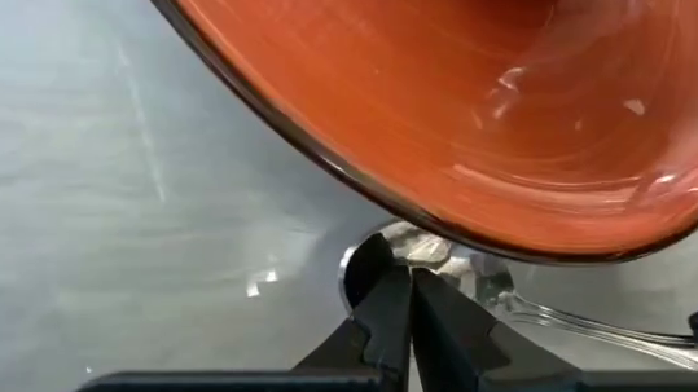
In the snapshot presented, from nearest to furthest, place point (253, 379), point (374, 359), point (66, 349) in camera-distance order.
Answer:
point (253, 379), point (374, 359), point (66, 349)

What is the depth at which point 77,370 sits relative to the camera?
0.298ft

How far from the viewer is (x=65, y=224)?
94 mm

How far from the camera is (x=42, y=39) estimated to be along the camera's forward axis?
9.7cm

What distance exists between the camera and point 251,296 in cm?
10.6

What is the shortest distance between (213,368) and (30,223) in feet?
0.166

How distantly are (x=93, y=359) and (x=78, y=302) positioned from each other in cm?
1.3

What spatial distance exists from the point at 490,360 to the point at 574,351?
0.111 m

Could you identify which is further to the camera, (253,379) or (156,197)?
(156,197)

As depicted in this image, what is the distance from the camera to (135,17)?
4.10 inches

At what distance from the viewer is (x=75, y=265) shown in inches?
3.68

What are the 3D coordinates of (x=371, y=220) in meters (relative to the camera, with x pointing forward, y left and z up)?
(0.118, -0.006, -0.007)

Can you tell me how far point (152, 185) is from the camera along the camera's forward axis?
0.101 metres

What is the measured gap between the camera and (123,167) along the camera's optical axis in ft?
0.326

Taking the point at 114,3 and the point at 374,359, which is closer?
the point at 374,359

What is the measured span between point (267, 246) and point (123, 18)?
6.4 centimetres

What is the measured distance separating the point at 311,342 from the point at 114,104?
0.075 meters

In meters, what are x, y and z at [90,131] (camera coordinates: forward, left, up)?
(0.098, 0.058, 0.015)

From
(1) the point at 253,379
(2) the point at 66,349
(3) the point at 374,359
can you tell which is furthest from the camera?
(2) the point at 66,349

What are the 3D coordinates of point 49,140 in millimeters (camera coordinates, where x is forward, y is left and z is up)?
(95, 65, 12)

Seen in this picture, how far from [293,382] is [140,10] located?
0.103 m

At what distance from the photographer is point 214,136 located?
0.107 m
